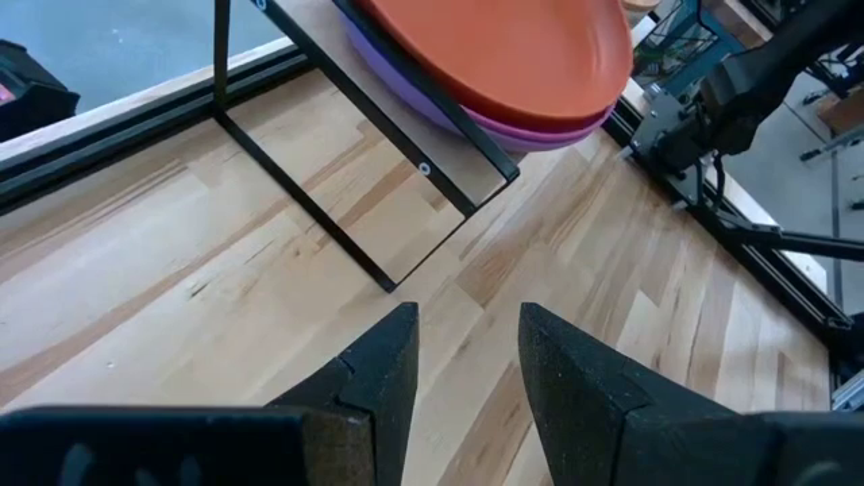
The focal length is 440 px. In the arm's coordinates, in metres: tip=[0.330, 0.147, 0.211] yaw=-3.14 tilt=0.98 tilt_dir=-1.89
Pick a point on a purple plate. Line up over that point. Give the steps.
Purple plate: pixel (520, 141)
Going straight down, the gripper lands at: (305, 441)
Gap right in the image ≈ 0.061 m
Gap up in the image ≈ 0.131 m
Image right, in the arm's axes = (cos(yaw), sin(yaw)) = (cos(-3.14), sin(-3.14)) = (-1.000, -0.002)
Image up, in the arm's axes = (-sin(yaw), cos(yaw)) = (0.002, -1.000)
Move = gap right × image right + gap up × image up = 0.061 × (-1.000, -0.002) + 0.131 × (0.002, -1.000) = (-0.061, -0.131) m
Target = tip + move = (0.330, 0.147) + (-0.061, -0.131) = (0.269, 0.016) m
Distance to move = √((-0.061)² + (-0.131)²) = 0.145 m
Already lined up (within 0.02 m)? 0.145 ≥ 0.02, so no
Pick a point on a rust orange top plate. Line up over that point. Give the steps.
Rust orange top plate: pixel (529, 58)
Going straight down, the gripper lands at: (305, 441)
Gap right in the image ≈ 0.066 m
Gap up in the image ≈ 0.189 m
Image right, in the arm's axes = (cos(yaw), sin(yaw)) = (cos(-3.14), sin(-3.14)) = (-1.000, -0.002)
Image up, in the arm's axes = (-sin(yaw), cos(yaw)) = (0.002, -1.000)
Move = gap right × image right + gap up × image up = 0.066 × (-1.000, -0.002) + 0.189 × (0.002, -1.000) = (-0.066, -0.189) m
Target = tip + move = (0.330, 0.147) + (-0.066, -0.189) = (0.264, -0.042) m
Distance to move = √((-0.066)² + (-0.189)²) = 0.200 m
Already lined up (within 0.02 m)? 0.200 ≥ 0.02, so no
